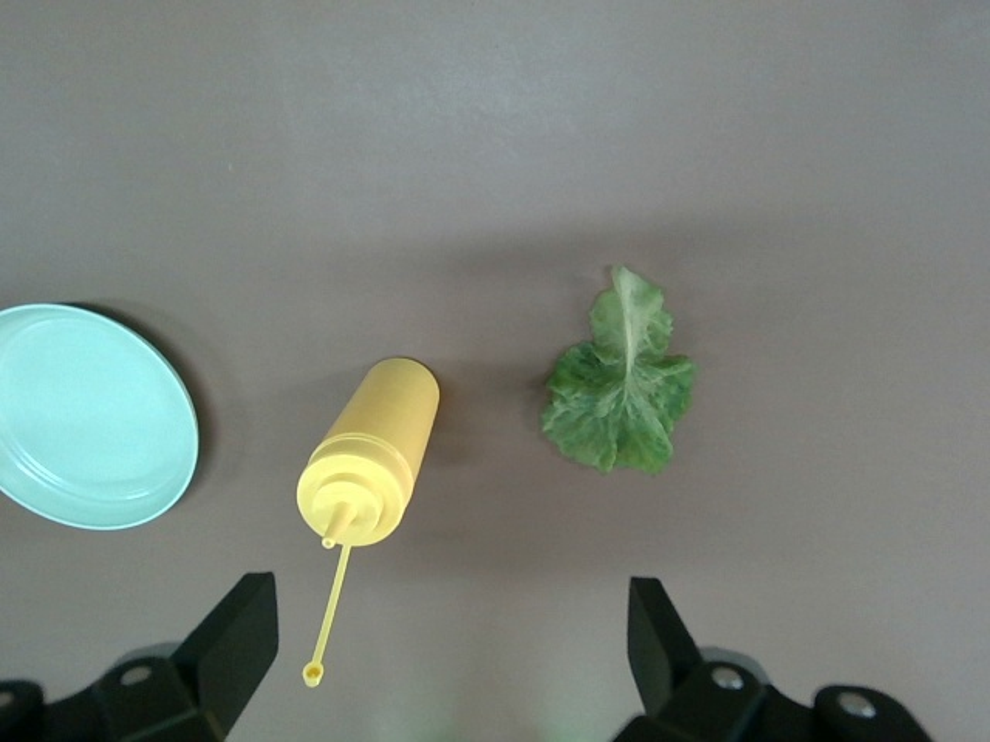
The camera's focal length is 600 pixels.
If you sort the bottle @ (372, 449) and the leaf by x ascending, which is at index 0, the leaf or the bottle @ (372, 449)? the bottle
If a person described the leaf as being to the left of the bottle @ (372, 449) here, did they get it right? no
